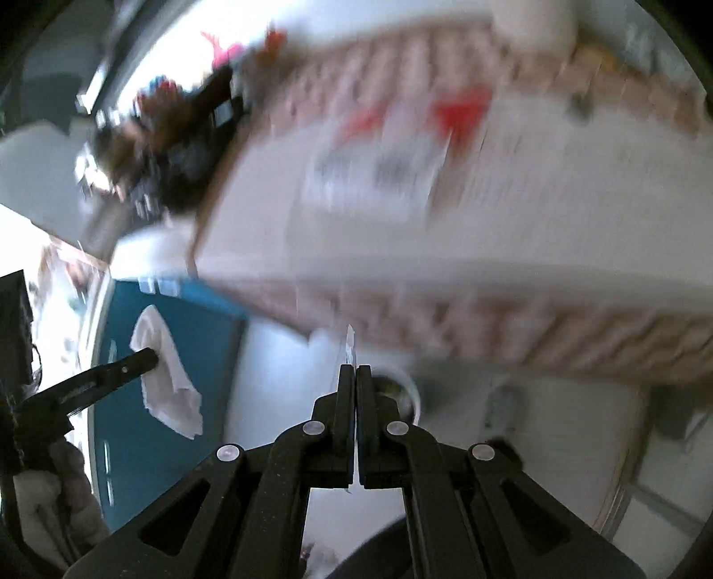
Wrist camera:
Input: Could you estimate how far the spot at pixel [164, 229] is from the camera (cm)? Number only.
Output: 46.5
Input: Depth estimate for the spot at pixel [205, 361], please. I need it in cm. Number only.
Output: 112.3
Input: Estimate the real-world distance between the spot at pixel [318, 111] and the spot at pixel [481, 427]. I need it in cm. Number only.
Output: 93.0
Input: What depth does the camera see the spot at pixel [310, 208] at (cm)? Number only.
Output: 27.0
Input: Quick check: how far is the spot at pixel [527, 220] from the spot at pixel [299, 201] (cm)? Number only.
Output: 22.5
Input: From where this photo was taken, how far away is the spot at pixel [527, 220] (cm)? Number only.
Output: 17.2
